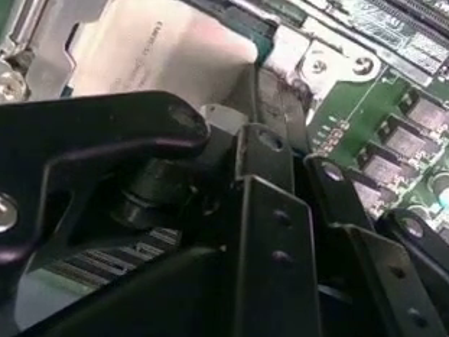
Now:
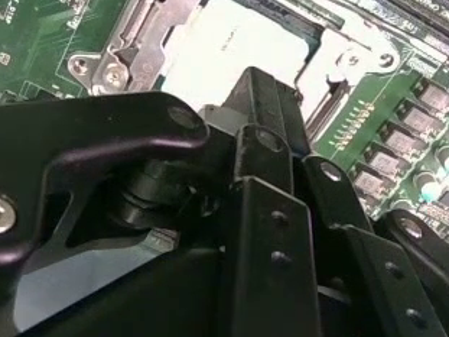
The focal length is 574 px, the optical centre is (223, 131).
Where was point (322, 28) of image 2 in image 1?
[276, 24]
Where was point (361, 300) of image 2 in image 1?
on the gripper
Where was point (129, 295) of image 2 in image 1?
on the gripper
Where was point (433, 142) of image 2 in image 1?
[426, 169]
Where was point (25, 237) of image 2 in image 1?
on the gripper
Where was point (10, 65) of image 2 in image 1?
out of view
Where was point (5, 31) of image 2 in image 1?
out of view
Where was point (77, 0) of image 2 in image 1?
out of view
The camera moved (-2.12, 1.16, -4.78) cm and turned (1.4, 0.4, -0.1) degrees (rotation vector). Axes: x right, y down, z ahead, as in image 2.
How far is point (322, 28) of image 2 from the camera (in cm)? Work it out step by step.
Match in image 1: (276, 24)
Lens distortion: small
Without the rotation = (276, 24) rotated by (-1.4, -0.4, 0.1) degrees = (272, 39)
Disparity in x = 272 - 322 = -50 px
Pixels from centre = 272 - 223 = 49 px
Depth = (focal length · move right - pixels from centre · move ahead) / disparity = (574 · (-2.12) - 49 · (-4.78)) / (-50) = (-1216.88 - (-234.22)) / (-50) = -982.66 / (-50) = 19.7 cm
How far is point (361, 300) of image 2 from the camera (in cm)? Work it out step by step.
Match in image 1: it moves with the camera, so can't triangulate
Depth ≈ 9.0 cm
